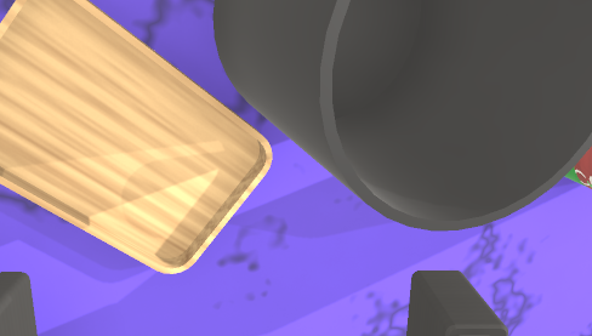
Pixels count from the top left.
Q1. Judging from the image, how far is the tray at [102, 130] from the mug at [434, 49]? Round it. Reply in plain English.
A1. Best guess: 13 centimeters.

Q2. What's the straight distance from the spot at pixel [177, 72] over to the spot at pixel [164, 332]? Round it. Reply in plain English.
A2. I'd say 12 centimeters.

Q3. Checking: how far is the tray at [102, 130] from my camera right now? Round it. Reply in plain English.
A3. The camera is 22 centimeters from the tray at [102, 130].

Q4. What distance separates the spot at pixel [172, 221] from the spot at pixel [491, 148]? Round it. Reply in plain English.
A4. It comes to 13 centimeters.

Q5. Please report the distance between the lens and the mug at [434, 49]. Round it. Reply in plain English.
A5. Roughly 24 centimeters.

